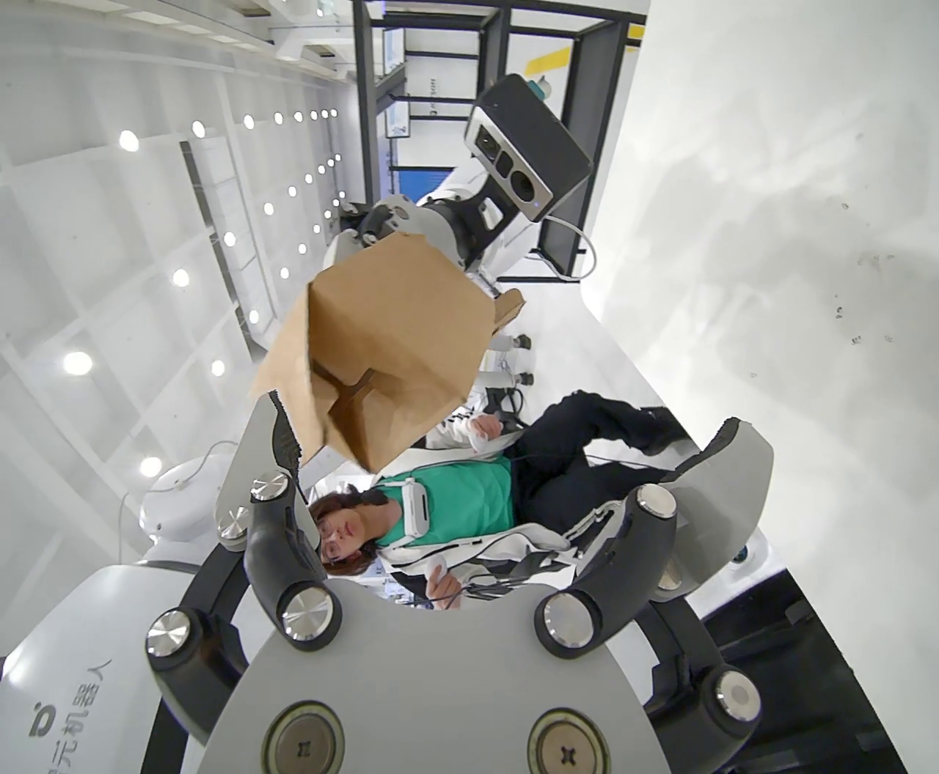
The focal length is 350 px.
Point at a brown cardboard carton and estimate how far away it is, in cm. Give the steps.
Pixel: (379, 350)
Endpoints: (293, 307), (457, 406)
Apparent span = √((457 - 293)² + (406 - 307)²) = 192 px
Actual span ≈ 8.1 cm
Distance = focal length · actual span / apparent span = 350 · 8.1 / 192 = 14.8 cm
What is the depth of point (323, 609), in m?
0.058
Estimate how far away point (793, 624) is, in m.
0.556
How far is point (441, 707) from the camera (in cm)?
5.0
